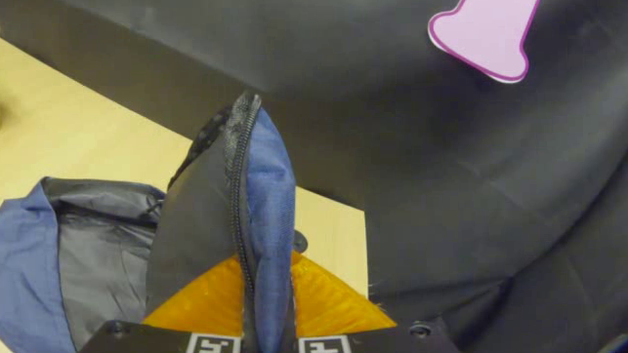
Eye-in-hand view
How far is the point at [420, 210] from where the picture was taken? 547 millimetres.
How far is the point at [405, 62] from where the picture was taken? 400 millimetres.
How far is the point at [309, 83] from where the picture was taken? 442 millimetres.
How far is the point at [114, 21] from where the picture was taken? 412 millimetres.
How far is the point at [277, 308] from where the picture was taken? 103 millimetres.
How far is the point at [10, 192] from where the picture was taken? 286 millimetres.
